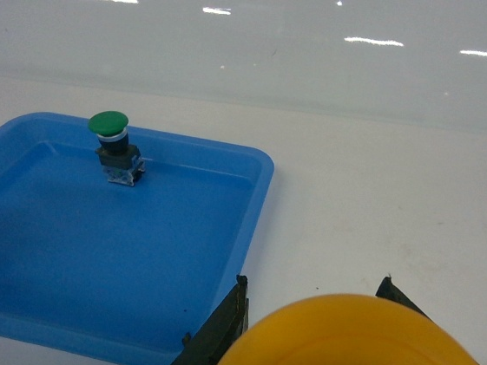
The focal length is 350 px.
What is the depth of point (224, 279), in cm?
28.0
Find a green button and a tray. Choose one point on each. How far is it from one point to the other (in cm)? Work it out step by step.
Green button: at (107, 123), depth ≈ 34.0 cm
Tray: at (113, 269), depth ≈ 31.3 cm
Offset across the image ≈ 14.1 cm
Depth offset = 34.0 - 31.3 = 2.7 cm
Distance = √(offset across the image² + depth offset²) = √(14.1² + 2.7²) = 14.4 cm
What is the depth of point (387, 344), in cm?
7.9
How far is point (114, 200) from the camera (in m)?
0.372
